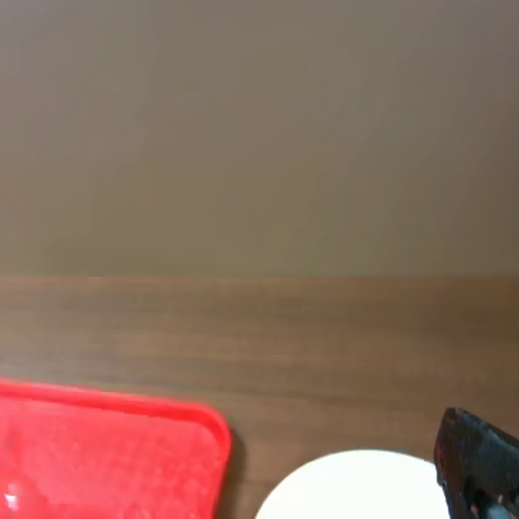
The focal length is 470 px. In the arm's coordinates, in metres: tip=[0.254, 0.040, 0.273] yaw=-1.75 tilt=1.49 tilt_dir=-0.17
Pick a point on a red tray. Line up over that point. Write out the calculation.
Red tray: at (105, 454)
Going straight down, the gripper lands: below the picture
Gap right in the picture ≈ -0.134 m
Gap up in the picture ≈ 0.226 m
Picture right, in the arm's axes = (cos(yaw), sin(yaw)) = (cos(-1.75), sin(-1.75)) = (-0.178, -0.984)
Picture up, in the arm's axes = (-sin(yaw), cos(yaw)) = (0.984, -0.178)
Move = gap right · picture right + gap up · picture up = -0.134 · (-0.178, -0.984) + 0.226 · (0.984, -0.178) = (0.246, 0.092) m
Goal = tip + move = (0.254, 0.040) + (0.246, 0.092) = (0.500, 0.132) m
Length of the move = √(0.246² + 0.092²) = 0.263 m
Already lined up (within 0.02 m)? 0.263 ≥ 0.02, so no
